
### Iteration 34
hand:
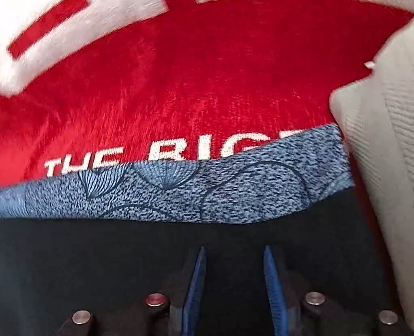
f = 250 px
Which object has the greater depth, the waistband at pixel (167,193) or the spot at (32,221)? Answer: The spot at (32,221)
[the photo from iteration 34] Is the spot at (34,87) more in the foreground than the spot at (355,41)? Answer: Nope

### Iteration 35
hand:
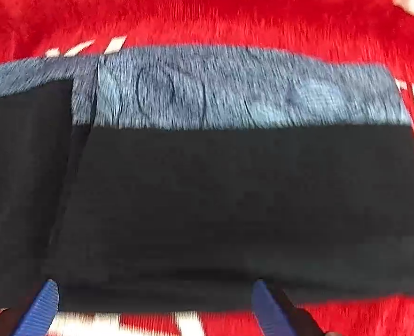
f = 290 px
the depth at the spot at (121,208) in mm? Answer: About 162mm
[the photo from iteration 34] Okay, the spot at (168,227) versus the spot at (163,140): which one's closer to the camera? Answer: The spot at (168,227)
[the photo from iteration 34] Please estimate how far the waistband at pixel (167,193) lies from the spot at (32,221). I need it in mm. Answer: About 147mm
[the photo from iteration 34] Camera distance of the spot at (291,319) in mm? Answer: About 63mm
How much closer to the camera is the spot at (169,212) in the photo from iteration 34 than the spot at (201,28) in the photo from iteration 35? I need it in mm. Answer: 88mm
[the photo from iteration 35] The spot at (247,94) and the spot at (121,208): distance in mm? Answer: About 102mm
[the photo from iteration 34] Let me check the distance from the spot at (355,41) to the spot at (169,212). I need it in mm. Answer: About 184mm
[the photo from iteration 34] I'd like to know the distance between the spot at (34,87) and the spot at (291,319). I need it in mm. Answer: About 256mm
